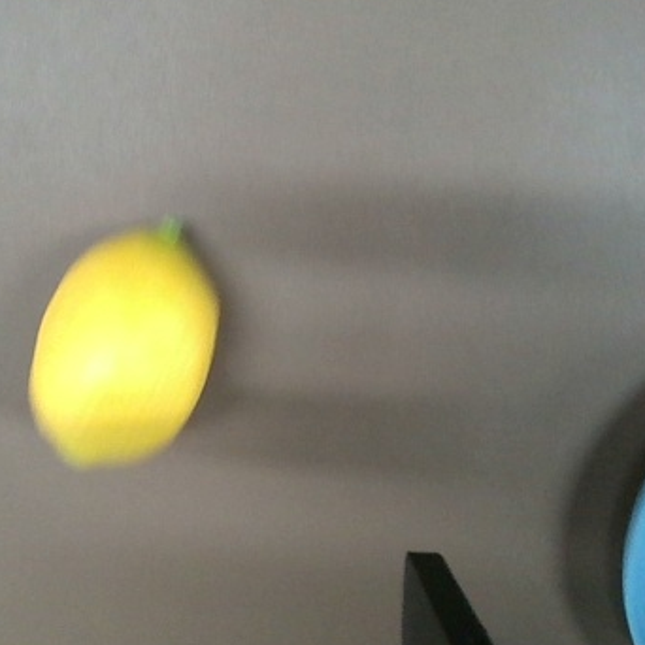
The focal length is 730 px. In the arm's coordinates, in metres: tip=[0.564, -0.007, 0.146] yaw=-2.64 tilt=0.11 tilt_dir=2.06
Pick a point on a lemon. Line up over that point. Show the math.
Lemon: pixel (125, 347)
Spot straight below the gripper: (211, 389)
Error right in the image ≈ -0.026 m
Error up in the image ≈ 0.036 m
Image right, in the arm's axes = (cos(yaw), sin(yaw)) = (cos(-2.64), sin(-2.64)) = (-0.877, -0.481)
Image up, in the arm's axes = (-sin(yaw), cos(yaw)) = (0.481, -0.877)
Move = error right × image right + error up × image up = -0.026 × (-0.877, -0.481) + 0.036 × (0.481, -0.877) = (0.040, -0.019) m
Target = tip + move = (0.564, -0.007) + (0.040, -0.019) = (0.604, -0.026) m
Length of the move = √(0.040² + (-0.019)²) = 0.044 m
Lined up to begin with (within 0.02 m)? 0.044 ≥ 0.02, so no
